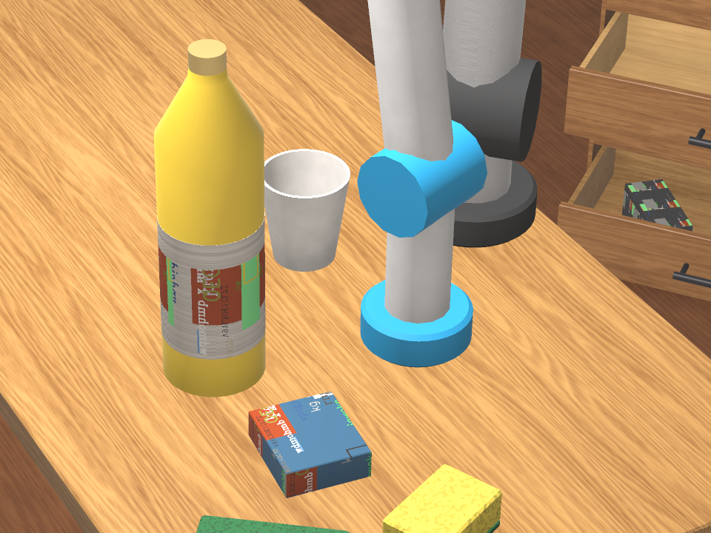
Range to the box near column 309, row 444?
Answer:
About 1.78m.
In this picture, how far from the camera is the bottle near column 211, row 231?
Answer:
About 1.77m.
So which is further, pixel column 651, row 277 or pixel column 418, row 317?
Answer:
Pixel column 651, row 277.
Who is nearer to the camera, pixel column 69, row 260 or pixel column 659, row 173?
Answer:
Pixel column 69, row 260.
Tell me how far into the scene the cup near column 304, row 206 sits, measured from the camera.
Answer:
About 1.97m.
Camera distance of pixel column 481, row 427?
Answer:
About 1.84m.
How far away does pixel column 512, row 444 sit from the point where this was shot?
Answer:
About 1.83m.
